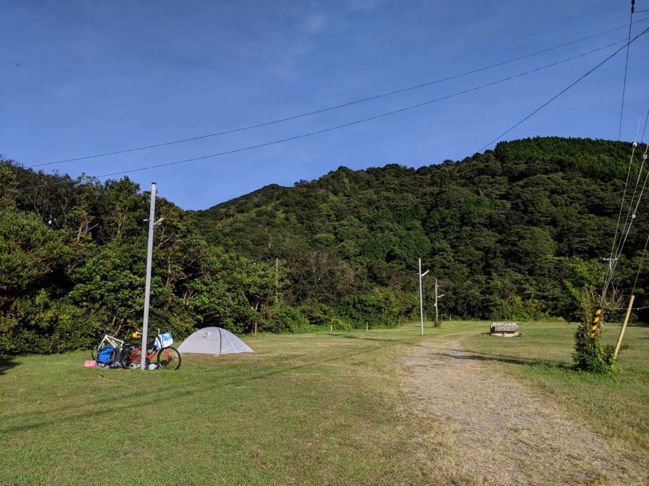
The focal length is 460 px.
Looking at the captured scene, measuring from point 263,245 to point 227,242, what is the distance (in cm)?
1631

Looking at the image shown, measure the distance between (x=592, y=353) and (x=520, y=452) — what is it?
8.07m

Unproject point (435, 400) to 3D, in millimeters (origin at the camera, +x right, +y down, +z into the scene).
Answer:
(2210, 3155, 9094)

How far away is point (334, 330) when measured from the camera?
130ft

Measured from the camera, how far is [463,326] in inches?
1881

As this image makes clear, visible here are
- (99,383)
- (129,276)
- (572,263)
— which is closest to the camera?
(99,383)

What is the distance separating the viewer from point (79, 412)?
7789 mm

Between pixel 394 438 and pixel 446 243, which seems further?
pixel 446 243

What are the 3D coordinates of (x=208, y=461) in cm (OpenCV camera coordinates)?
(-137, 258, 539)

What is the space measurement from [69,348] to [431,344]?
54.7 ft

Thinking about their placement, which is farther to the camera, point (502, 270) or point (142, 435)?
point (502, 270)

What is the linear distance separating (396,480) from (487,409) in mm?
4105

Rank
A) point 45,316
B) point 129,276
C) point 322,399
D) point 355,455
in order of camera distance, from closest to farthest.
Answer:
point 355,455, point 322,399, point 45,316, point 129,276

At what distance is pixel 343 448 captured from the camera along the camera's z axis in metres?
5.88

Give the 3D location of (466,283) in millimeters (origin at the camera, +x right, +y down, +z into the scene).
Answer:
(19982, 5750, 64188)

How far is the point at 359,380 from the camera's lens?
11.5 m

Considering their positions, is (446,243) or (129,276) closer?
(129,276)

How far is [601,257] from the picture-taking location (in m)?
60.2

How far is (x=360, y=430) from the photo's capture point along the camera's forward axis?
6.78 meters

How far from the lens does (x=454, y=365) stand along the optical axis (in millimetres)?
14922

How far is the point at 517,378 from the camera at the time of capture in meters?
12.0

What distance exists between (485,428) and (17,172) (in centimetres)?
2630

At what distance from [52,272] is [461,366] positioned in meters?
16.4
